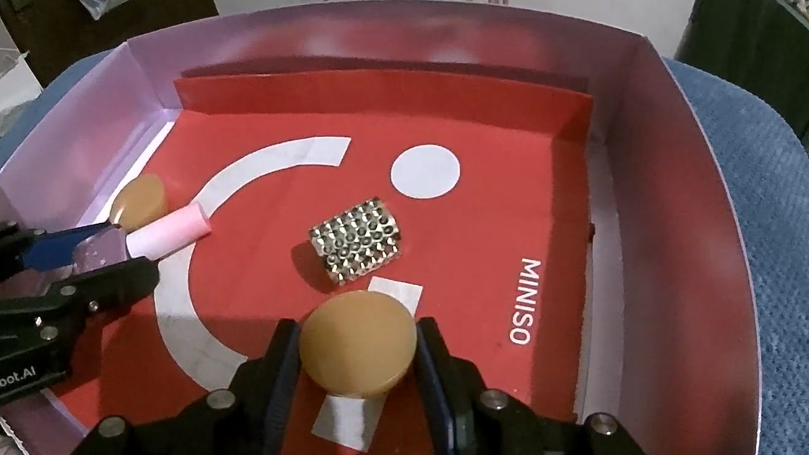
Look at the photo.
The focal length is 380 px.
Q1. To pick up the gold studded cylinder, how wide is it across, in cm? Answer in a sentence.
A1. The physical width of the gold studded cylinder comes out to 3.1 cm.

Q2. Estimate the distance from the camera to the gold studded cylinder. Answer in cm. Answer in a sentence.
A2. The distance from the camera to the gold studded cylinder is 13.5 cm.

